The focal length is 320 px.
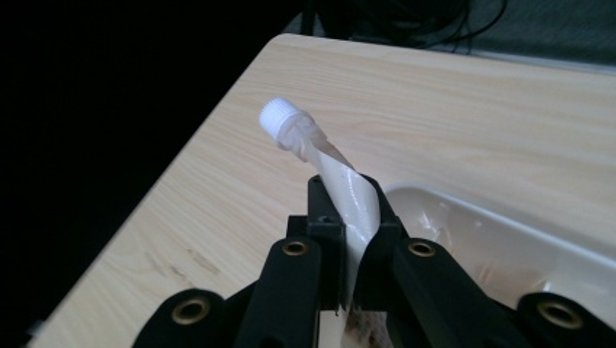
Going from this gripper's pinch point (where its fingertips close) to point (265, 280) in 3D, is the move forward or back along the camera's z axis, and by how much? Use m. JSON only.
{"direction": "back", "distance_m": 0.053}

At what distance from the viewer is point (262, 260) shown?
0.297m

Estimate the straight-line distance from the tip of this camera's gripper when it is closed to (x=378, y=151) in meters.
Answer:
0.208

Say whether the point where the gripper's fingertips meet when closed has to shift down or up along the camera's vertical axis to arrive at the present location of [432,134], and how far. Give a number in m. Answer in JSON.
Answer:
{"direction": "up", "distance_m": 0.044}

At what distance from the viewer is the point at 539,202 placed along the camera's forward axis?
0.236m

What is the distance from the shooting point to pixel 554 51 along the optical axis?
1051mm

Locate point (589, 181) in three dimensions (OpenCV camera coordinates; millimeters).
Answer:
(207, 6, 230)

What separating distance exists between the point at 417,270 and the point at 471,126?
265mm

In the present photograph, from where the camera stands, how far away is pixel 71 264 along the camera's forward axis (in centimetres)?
42.8

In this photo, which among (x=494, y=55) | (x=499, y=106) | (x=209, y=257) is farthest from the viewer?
(x=494, y=55)

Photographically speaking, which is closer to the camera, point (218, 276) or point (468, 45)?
point (218, 276)

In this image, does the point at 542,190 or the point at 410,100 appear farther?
the point at 410,100

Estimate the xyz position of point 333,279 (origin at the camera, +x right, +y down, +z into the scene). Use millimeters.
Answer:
(6, 26, 79)

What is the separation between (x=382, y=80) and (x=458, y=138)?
4.35 inches

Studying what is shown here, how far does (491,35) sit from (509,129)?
3.770 ft

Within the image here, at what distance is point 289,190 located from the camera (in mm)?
324

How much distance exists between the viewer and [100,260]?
378 mm

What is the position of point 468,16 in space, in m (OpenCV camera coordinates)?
(0.647, -0.633, 1.259)

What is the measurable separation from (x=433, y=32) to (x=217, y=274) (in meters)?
1.332

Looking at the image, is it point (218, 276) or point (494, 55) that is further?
point (494, 55)

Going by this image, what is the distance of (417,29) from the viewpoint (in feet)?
4.274

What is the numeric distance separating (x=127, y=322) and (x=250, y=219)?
164 mm

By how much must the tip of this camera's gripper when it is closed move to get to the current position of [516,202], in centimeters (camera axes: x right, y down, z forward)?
(15.2, 1.5, 12.9)

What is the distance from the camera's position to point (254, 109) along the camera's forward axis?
0.407 meters

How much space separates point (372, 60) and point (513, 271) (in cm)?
27.0

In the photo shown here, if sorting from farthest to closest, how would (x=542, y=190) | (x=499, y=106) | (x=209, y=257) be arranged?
(x=209, y=257)
(x=499, y=106)
(x=542, y=190)

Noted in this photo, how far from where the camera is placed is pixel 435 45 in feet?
4.104
